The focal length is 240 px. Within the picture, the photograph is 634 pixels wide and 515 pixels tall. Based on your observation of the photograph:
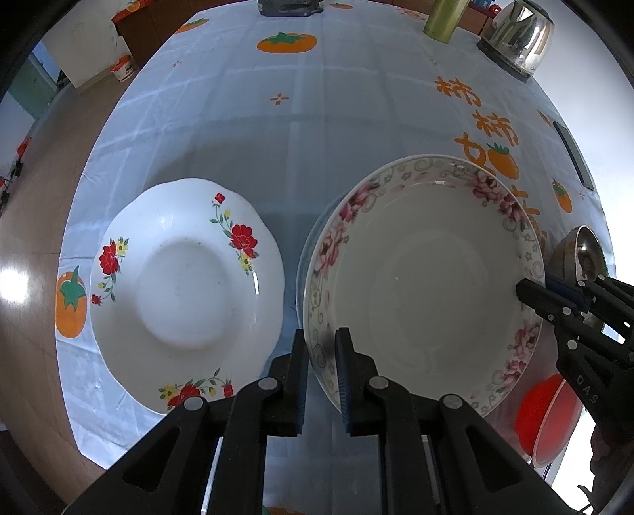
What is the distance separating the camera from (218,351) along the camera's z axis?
162mm

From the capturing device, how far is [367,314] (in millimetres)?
140

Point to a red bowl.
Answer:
(546, 420)

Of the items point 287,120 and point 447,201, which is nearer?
point 447,201

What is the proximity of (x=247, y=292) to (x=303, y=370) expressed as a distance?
91mm

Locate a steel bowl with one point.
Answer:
(583, 253)

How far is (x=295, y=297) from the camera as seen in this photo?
6.98 inches

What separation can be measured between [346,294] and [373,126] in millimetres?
180

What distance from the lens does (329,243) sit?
115mm

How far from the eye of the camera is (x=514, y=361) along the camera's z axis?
12.8cm

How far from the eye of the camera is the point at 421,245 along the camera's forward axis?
144 millimetres

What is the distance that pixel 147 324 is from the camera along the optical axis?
16.5 cm

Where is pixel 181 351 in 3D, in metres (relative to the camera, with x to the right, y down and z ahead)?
(-0.109, 0.062, 0.163)

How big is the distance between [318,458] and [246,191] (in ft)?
0.76

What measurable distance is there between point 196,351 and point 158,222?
10.9 cm

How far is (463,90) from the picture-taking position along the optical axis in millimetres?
236

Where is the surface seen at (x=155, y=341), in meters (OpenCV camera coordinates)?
(-0.136, 0.057, 0.163)

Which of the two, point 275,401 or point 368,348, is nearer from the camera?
point 275,401

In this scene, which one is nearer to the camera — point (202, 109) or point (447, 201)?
point (447, 201)
